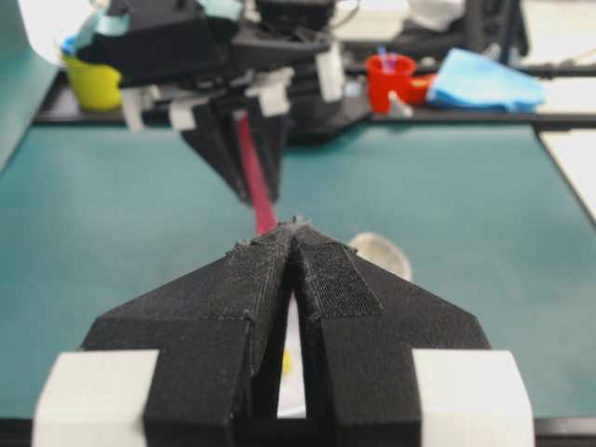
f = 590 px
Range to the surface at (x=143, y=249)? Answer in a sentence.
That's 52.6 centimeters.
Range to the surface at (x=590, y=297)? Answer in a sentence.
That's 47.2 centimeters.
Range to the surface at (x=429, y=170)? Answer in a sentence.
That's 63.5 centimeters.
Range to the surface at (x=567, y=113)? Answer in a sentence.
That's 73.9 centimeters.
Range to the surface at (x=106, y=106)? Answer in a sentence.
That's 75.2 centimeters.
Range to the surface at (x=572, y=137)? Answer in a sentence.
That's 73.9 centimeters.
